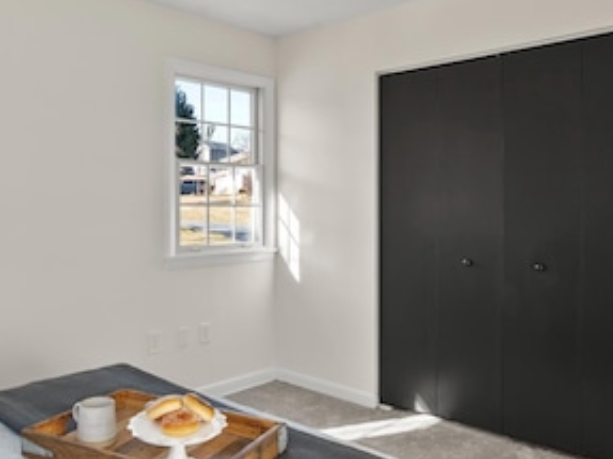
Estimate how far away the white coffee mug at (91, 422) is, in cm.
163.7
